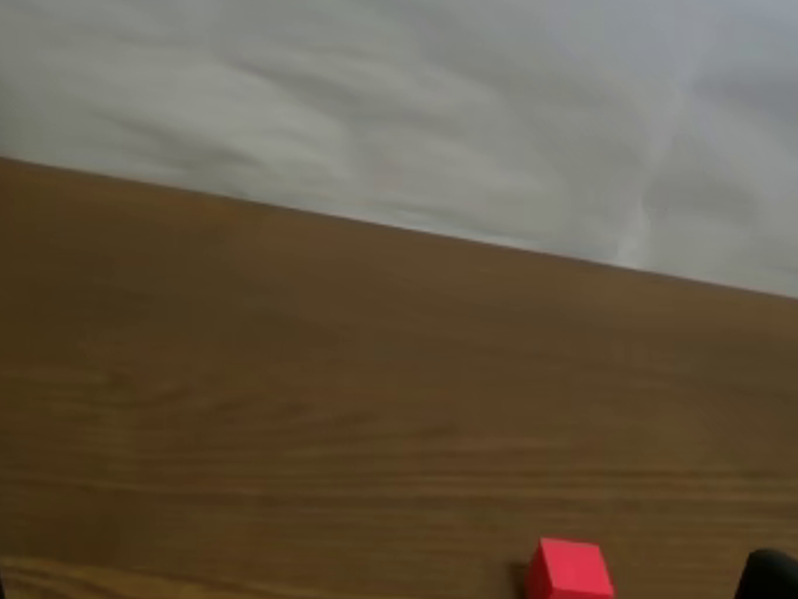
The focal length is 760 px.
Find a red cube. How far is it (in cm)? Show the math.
Pixel: (569, 590)
Opposite edges: (527, 586), (611, 586)
Size in the image = 611 − 527 = 84 px
Actual size ≈ 3.4 cm
Distance = focal length × actual size ÷ size in the image = 760 × 3.4 ÷ 84 = 30.8 cm
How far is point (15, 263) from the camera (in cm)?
48.8
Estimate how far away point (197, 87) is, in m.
0.601
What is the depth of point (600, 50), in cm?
58.3
